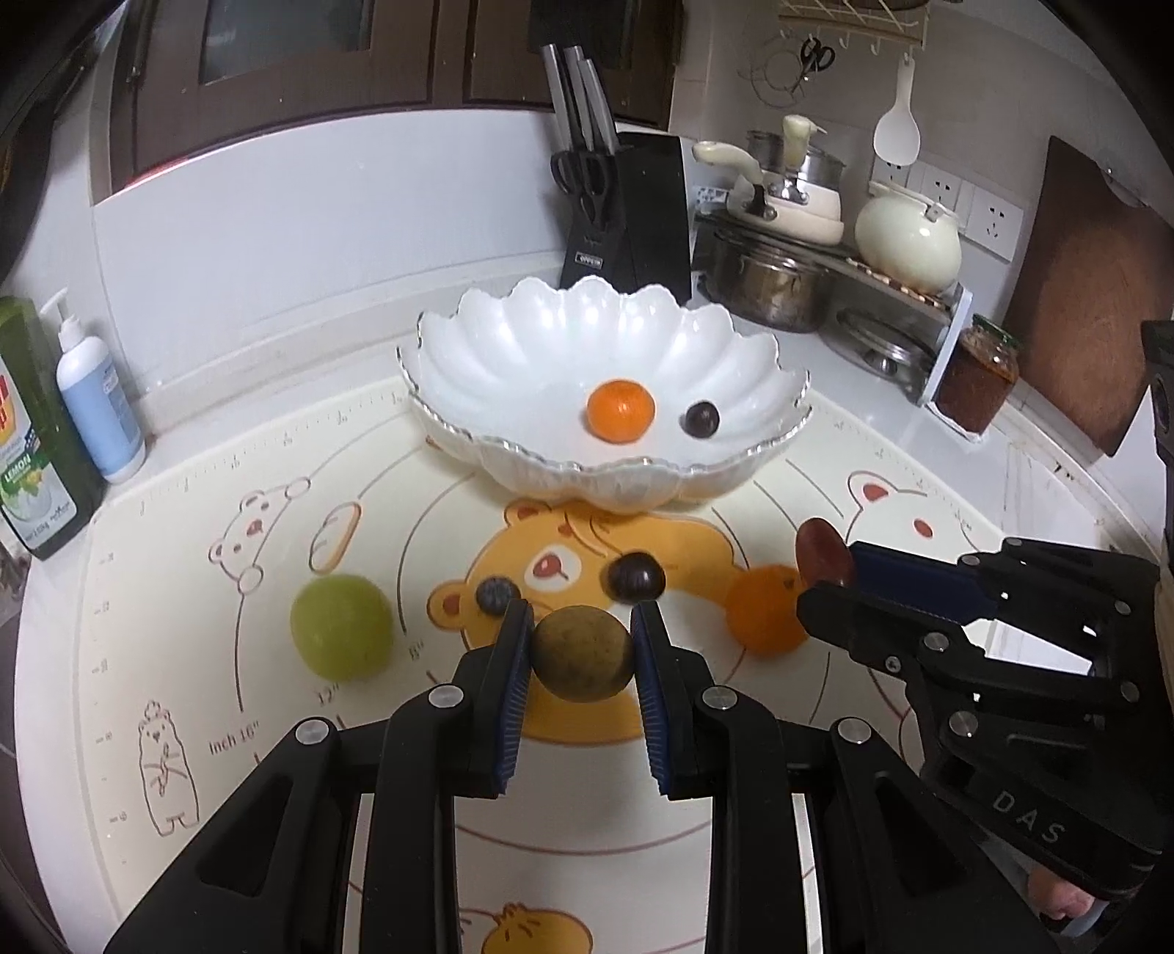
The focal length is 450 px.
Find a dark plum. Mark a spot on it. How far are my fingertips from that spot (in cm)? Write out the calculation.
Where the fingertips would meet: pixel (581, 616), depth ≈ 13.1 cm
Dark plum: pixel (635, 577), depth ≈ 21.5 cm
Ahead = object depth − fingertip depth = 21.5 − 13.1 = 8.4 cm
Right of the fingertips ≈ 2.6 cm
Down from the fingertips ≈ 0.3 cm
Distance = √(ahead² + right² + down²) = √(8.4² + 2.6² + 0.3²) = 8.8 cm
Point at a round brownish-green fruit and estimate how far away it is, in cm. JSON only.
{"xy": [582, 657], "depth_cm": 10.2}
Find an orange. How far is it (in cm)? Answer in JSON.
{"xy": [764, 607], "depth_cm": 19.1}
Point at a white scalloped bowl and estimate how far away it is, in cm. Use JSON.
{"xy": [514, 360], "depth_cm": 36.9}
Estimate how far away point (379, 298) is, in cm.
40.7
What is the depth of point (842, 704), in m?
0.185
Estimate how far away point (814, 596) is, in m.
0.121
